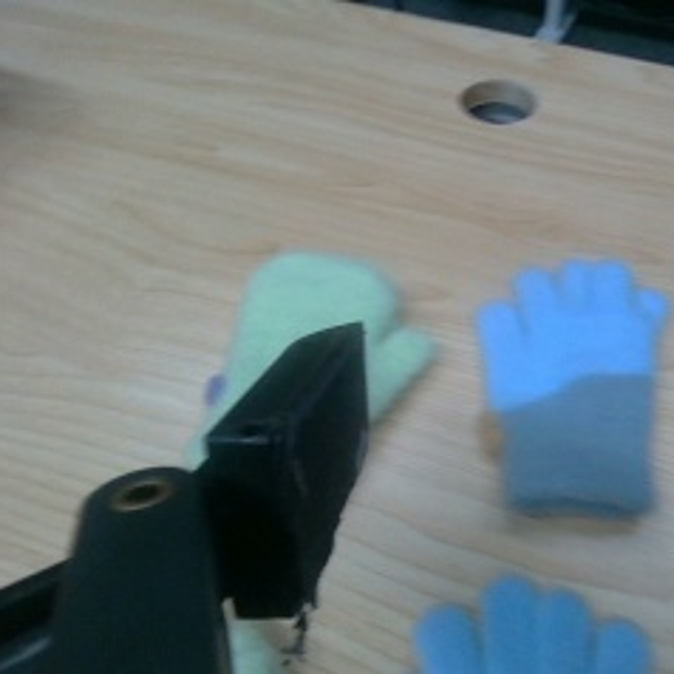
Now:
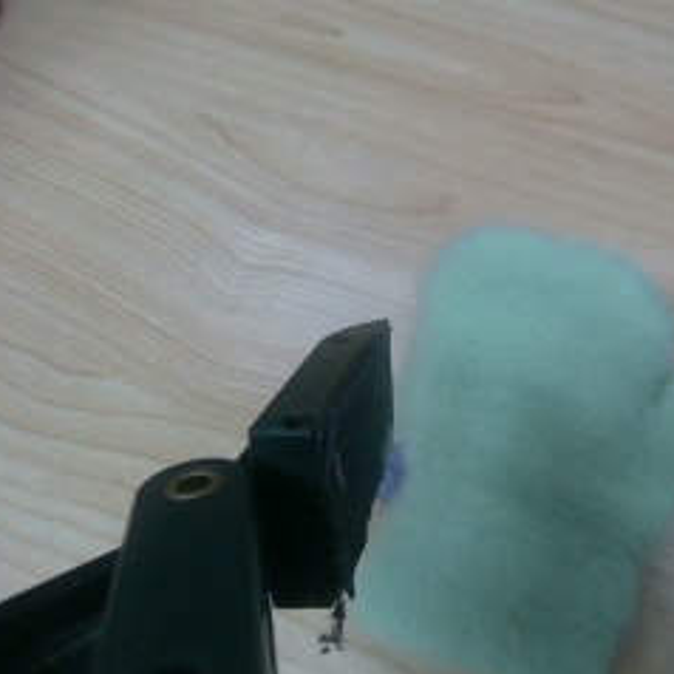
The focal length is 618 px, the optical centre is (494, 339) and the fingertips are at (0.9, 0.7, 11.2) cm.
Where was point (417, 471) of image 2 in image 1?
[232, 384]
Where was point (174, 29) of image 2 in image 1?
[101, 149]
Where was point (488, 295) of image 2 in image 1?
[282, 287]
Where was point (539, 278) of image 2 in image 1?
[313, 276]
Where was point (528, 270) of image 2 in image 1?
[307, 272]
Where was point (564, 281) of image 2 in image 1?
[328, 277]
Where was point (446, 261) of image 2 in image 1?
[259, 273]
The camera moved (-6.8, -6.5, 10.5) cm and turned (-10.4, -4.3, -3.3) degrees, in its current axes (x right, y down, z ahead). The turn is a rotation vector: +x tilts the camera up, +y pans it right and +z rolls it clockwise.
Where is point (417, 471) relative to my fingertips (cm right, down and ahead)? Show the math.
Match in image 1: (232, 384)
Lens distortion: small
Corrected for the turn = (232, 384) rotated by (10.4, 4.3, 3.3) degrees = (285, 258)
Disparity in y = 258 − 471 = -213 px
Pixels from centre = 258 − 339 = -81 px
Depth = (focal length × move down − pixels from centre × move ahead) ÷ disparity = (618 × (-6.5) − (-81) × 10.5) ÷ (-213) = (-4017 − (-850.5)) ÷ (-213) = -3166.5 ÷ (-213) = 14.9 cm
Right of the camera = (x − centre x) × depth ÷ focal length = (417 − 494) × 14.9 ÷ 618 = -1.9 cm
Down from the camera = (y − centre y) × depth ÷ focal length = (471 − 339) × 14.9 ÷ 618 = 3.2 cm
From the fingertips = (right, down, depth) − fingertips = (-1.9, 3.2, 14.9) − (0.9, 0.7, 11.2) = (-2.8, 2.5, 3.7) cm
Between the fingers? no
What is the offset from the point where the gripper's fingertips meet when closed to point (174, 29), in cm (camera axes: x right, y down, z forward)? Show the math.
Match in image 1: (101, 149)
Lens distortion: small, but the parallax is too slight for a reliable depth
Depth ≈ 23.9 cm
Right of the camera ≈ -12.5 cm
Down from the camera ≈ -12.1 cm
From the fingertips = (right, down, depth) − fingertips = (-12.5, -12.1, 23.9) − (0.9, 0.7, 11.2) = (-13.4, -12.8, 12.7) cm
Between the fingers? no
